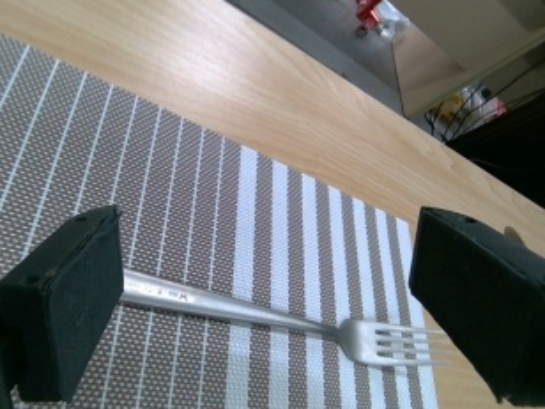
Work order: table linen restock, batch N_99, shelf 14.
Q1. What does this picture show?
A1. A metal fork lies on a striped grey and white woven placemat on a light wooden table, with two dark gripper jaws on either side.

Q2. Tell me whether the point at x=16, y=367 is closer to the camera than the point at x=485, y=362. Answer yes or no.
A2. yes

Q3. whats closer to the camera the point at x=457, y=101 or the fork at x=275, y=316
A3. the fork at x=275, y=316

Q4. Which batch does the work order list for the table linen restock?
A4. The work order lists batch N_99.

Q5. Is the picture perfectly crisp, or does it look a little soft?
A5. It looks a little soft, especially in the background.

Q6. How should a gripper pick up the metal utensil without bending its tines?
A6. Grip it gently around the handle, keeping the jaws away from the tines.

